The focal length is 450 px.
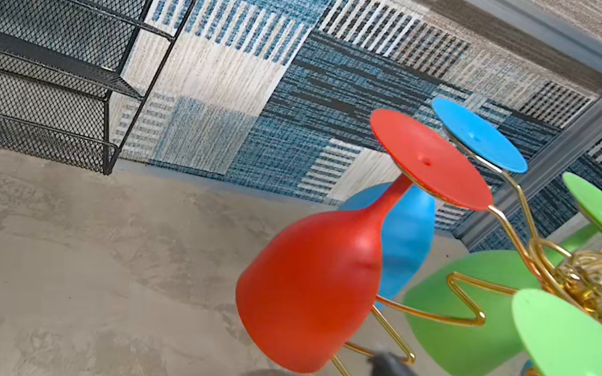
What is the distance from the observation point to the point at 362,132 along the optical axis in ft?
2.56

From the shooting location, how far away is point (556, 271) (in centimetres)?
31.7

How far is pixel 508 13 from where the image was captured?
0.63 m

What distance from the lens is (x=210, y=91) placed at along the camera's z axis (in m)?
0.60

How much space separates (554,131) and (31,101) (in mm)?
886

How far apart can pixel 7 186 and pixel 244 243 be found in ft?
1.04

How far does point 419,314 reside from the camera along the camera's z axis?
0.38 m

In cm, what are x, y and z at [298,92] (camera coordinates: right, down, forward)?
(-0.8, -13.2, 67.1)

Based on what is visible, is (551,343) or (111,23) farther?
(111,23)

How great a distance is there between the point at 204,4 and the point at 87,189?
0.26 meters

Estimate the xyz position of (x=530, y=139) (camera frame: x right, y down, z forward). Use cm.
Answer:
(38.6, -9.1, 94.7)

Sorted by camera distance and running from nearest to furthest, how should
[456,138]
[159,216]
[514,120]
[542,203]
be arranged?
[456,138] → [159,216] → [514,120] → [542,203]

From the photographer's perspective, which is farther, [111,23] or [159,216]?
[159,216]

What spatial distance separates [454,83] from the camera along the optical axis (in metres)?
0.78

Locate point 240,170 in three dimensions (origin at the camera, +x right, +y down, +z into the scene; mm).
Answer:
(-101, -27, 731)

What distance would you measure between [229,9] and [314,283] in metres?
0.35

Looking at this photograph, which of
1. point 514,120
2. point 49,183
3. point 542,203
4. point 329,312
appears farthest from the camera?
point 542,203

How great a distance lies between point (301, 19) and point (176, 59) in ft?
0.55

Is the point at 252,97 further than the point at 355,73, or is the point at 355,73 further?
the point at 355,73

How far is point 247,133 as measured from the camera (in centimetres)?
68.5

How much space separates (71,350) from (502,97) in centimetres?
74.2

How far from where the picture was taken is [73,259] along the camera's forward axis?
445 millimetres

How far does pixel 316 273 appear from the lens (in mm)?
319
